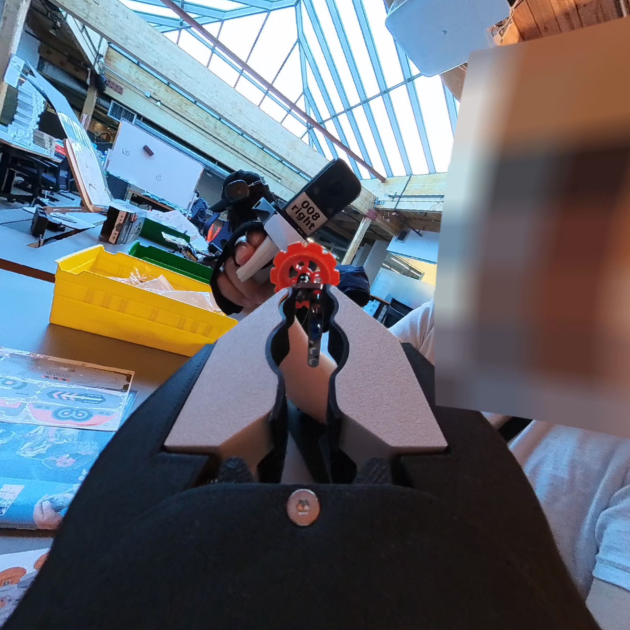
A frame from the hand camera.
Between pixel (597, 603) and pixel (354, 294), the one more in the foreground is pixel (597, 603).
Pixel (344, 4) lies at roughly 191.3 in from the camera.
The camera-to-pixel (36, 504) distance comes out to 8.2 in.
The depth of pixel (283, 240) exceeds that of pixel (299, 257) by 1.3 in.
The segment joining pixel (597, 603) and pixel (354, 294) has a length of 45.9 in.
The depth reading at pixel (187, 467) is 2.4 in.
